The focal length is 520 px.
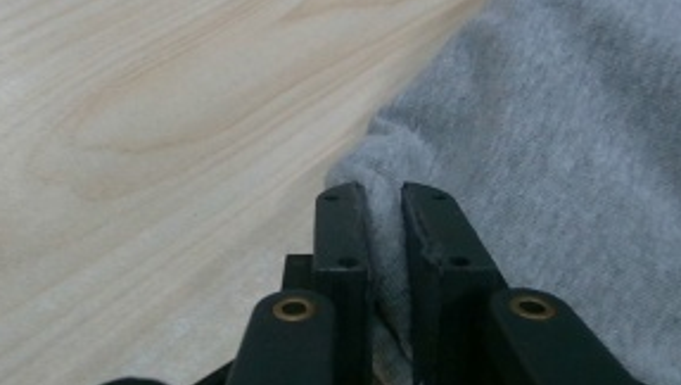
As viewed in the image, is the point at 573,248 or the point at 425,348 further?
the point at 573,248

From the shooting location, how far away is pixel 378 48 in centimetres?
16.1

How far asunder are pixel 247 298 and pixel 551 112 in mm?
87

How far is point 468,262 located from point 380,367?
2.7 centimetres

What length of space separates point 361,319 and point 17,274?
0.264ft

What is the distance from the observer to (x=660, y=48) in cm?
13.6

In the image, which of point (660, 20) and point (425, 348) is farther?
point (660, 20)

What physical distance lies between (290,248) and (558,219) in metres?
0.06

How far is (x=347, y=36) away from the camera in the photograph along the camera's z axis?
162 millimetres

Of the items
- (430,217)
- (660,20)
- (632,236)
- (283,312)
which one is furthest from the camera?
(660,20)

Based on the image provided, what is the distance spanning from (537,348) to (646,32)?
0.12 m

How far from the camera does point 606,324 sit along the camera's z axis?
10.1cm

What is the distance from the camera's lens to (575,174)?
12.2 centimetres

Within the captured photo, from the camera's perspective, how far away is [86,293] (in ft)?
0.36

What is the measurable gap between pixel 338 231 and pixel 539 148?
0.06 metres

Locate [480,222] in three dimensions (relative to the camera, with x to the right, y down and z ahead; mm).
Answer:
(31, 7, 114)

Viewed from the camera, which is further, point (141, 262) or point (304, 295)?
point (141, 262)

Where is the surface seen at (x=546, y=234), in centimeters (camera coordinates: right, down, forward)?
(4.5, 0.9, 11.3)

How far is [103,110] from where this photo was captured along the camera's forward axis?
136 mm

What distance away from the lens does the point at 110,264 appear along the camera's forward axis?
11.5 cm

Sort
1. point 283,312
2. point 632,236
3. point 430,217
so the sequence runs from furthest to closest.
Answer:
point 632,236, point 430,217, point 283,312

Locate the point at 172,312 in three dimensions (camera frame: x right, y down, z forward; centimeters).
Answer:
(-3.6, 2.6, 11.1)

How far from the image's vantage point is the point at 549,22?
5.71 inches
